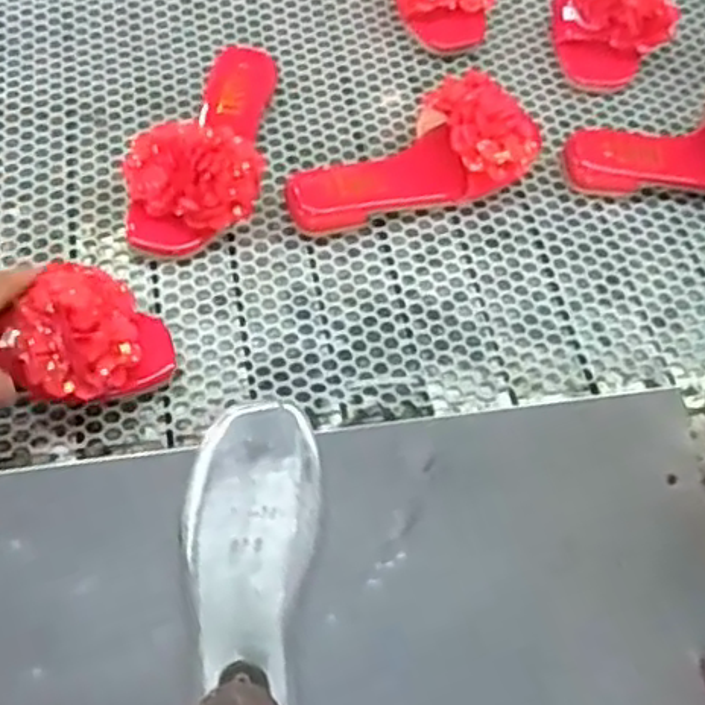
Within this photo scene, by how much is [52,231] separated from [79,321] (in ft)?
0.496

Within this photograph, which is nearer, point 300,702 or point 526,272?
point 300,702

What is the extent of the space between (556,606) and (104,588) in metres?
0.281

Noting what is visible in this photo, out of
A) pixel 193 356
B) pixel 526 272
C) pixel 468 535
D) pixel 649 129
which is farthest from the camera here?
pixel 649 129

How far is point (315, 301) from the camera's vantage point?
0.703 meters

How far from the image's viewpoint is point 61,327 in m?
0.609

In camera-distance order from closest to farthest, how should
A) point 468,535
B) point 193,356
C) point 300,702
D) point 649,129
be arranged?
point 300,702
point 468,535
point 193,356
point 649,129

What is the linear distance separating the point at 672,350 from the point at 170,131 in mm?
439

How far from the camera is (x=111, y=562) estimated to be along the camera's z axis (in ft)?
1.748

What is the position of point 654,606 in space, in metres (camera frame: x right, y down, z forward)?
(0.187, 0.159, 0.552)

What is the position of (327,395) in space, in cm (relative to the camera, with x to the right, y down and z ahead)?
(-1.9, 3.3, 65.4)

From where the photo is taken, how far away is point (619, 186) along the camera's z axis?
779 mm

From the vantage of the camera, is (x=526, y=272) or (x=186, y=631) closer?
(x=186, y=631)

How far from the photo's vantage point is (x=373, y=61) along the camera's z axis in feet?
2.796

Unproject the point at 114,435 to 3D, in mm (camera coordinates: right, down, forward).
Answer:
(-175, 61, 629)

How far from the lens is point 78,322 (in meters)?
0.607

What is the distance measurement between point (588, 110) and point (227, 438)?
1.653 ft

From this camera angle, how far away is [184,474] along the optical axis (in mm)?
552

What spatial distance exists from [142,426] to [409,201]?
0.978ft

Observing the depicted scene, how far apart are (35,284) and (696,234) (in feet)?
1.803

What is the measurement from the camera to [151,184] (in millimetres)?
698

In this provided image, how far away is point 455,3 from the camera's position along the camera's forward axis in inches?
33.25

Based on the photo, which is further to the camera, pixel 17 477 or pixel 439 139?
pixel 439 139
